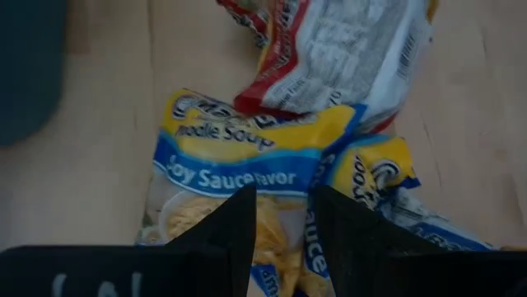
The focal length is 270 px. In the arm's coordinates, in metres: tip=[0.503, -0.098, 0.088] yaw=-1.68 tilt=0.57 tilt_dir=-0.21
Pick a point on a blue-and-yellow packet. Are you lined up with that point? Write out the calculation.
Blue-and-yellow packet: pixel (239, 168)
Going straight down, the gripper lands at: (287, 198)
Error right in the image ~ -0.022 m
Error up in the image ~ 0.015 m
Image right, in the arm's axes = (cos(yaw), sin(yaw)) = (cos(-1.68), sin(-1.68)) = (-0.109, -0.994)
Image up, in the arm's axes = (-sin(yaw), cos(yaw)) = (0.994, -0.109)
Move = error right * image right + error up * image up = -0.022 * (-0.109, -0.994) + 0.015 * (0.994, -0.109) = (0.017, 0.020) m
New position = tip + move = (0.503, -0.098) + (0.017, 0.020) = (0.520, -0.078) m
Length of the move = sqrt(0.017**2 + 0.020**2) = 0.026 m
Lined up (within 0.02 m)? 0.026 >= 0.02, so no
